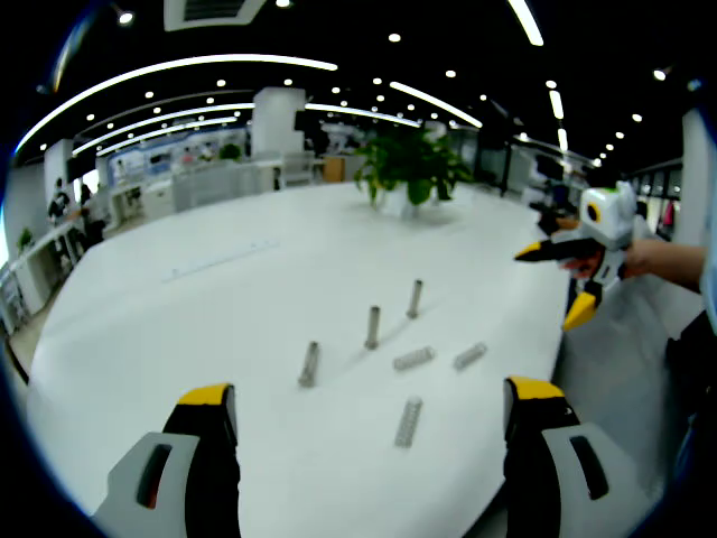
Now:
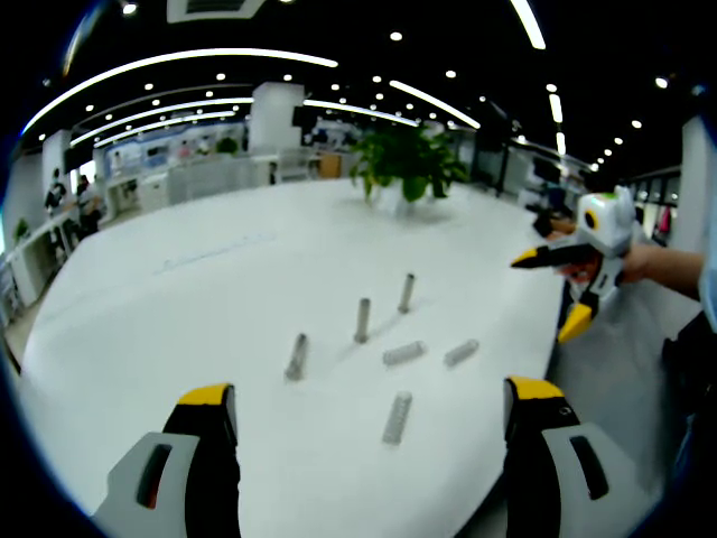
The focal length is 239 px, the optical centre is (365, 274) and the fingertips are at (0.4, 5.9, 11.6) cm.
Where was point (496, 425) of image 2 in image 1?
[497, 426]
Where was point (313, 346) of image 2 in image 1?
[324, 353]
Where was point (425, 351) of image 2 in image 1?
[433, 356]
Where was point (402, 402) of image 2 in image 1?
[413, 407]
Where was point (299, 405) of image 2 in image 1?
[310, 410]
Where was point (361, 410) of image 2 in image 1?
[372, 415]
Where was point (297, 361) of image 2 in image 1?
[309, 368]
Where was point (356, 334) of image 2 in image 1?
[367, 341]
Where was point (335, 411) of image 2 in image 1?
[347, 417]
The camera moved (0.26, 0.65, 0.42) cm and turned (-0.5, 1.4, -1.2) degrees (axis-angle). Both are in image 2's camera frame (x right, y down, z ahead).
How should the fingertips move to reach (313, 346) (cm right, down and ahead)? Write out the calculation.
In image 1: (324, 353)
Lens distortion: small
Without the rotation = (324, 353) rotated by (0.5, -1.4, 1.2) degrees = (316, 350)
Parallax in y = 350 − 346 = 4 px, too small to triangulate
Estimated depth ≈ 26.0 cm
Right of the camera ≈ -6.0 cm
Down from the camera ≈ 8.2 cm
Offset = (right, down, depth) − fingertips = (-6.0, 8.2, 26.0) − (0.4, 5.9, 11.6) = (-6.4, 2.3, 14.4) cm
Is that point where the fingertips would close? no
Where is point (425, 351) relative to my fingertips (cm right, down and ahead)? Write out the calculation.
In image 1: (433, 356)
Lens distortion: small
Without the rotation = (433, 356) rotated by (0.5, -1.4, 1.2) degrees = (425, 354)
Parallax in y = 354 − 351 = 3 px, too small to triangulate
Estimated depth ≈ 26.8 cm
Right of the camera ≈ 7.1 cm
Down from the camera ≈ 9.1 cm
Offset = (right, down, depth) − fingertips = (7.1, 9.1, 26.8) − (0.4, 5.9, 11.6) = (6.7, 3.2, 15.2) cm
Is that point where the fingertips would close? no
